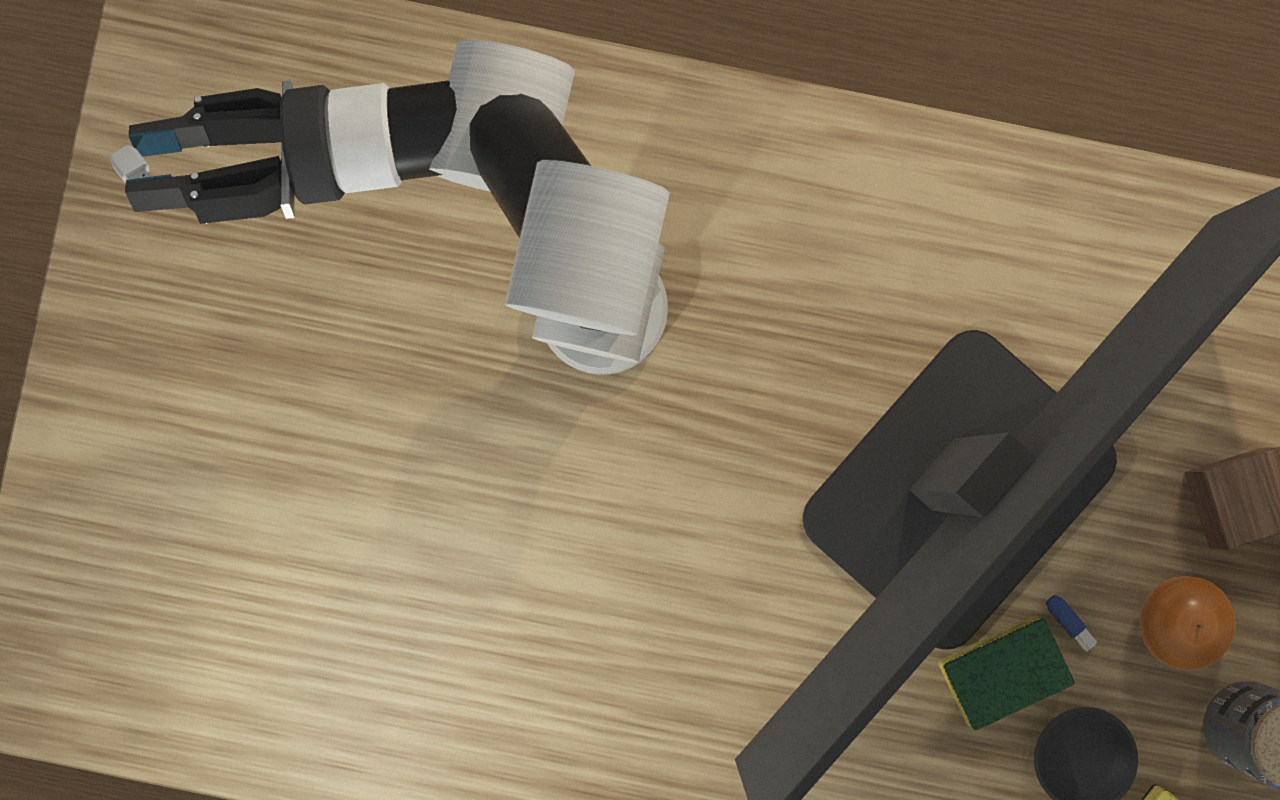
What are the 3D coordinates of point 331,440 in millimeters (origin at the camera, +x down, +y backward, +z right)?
(33, -1823, -249)

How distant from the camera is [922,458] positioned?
5.945 ft

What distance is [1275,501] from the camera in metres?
1.757

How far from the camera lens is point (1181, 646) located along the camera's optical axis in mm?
1754

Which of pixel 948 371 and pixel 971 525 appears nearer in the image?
pixel 971 525

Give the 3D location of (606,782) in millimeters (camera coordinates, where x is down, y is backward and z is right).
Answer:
(307, -1814, -27)

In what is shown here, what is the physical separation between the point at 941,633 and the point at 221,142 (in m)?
0.575

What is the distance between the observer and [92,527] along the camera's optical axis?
1.821 metres

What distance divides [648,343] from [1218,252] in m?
0.461

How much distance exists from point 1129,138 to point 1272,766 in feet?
4.071

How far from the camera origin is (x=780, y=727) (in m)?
1.623

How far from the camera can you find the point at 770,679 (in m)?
1.816

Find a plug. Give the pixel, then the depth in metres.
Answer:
(1070, 622), 1.805 metres

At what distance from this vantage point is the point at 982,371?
1814 millimetres

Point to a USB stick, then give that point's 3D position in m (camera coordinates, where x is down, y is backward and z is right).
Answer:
(129,163), at (-0.156, -1.489, -0.336)

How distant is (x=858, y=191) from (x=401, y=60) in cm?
38.5

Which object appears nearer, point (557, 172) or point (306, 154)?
point (557, 172)

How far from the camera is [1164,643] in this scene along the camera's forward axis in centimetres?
175.9

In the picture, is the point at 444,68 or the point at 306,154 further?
the point at 444,68
